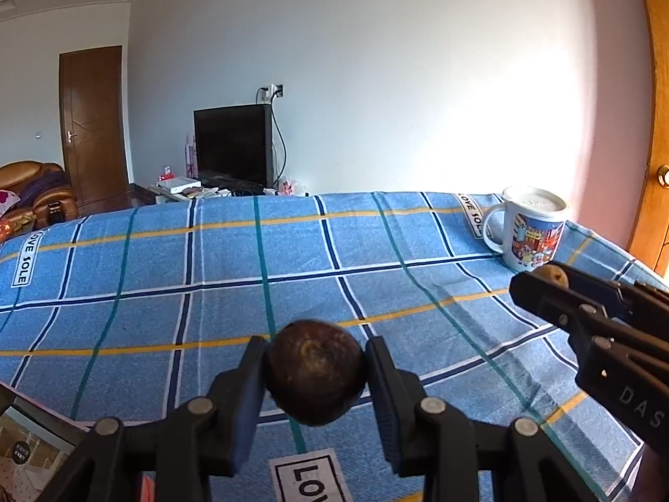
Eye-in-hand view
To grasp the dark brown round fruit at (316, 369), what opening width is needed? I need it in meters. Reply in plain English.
The width across the dark brown round fruit at (316, 369) works out to 0.037 m.
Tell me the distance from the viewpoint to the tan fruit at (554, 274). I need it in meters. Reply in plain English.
The estimated depth of the tan fruit at (554, 274) from the camera is 0.130 m.
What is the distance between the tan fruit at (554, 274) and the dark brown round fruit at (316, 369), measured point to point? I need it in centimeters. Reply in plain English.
Between the tan fruit at (554, 274) and the dark brown round fruit at (316, 369), the distance is 12.8 cm.
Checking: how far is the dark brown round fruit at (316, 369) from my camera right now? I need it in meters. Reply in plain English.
From where the picture was taken, the dark brown round fruit at (316, 369) is about 0.101 m away.
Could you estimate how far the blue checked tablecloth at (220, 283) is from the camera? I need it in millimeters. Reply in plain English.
The camera sees the blue checked tablecloth at (220, 283) at a depth of 309 mm.
